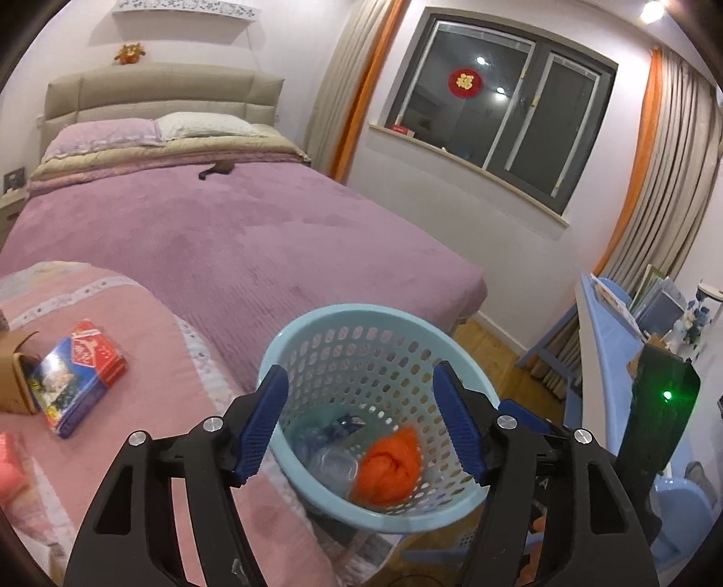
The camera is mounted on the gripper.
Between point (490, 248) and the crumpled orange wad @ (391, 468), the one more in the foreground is the crumpled orange wad @ (391, 468).
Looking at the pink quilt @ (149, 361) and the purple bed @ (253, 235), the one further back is the purple bed.
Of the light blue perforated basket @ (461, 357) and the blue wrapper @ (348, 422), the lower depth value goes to the light blue perforated basket.
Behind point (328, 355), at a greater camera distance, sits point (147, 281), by 11.0 centimetres.
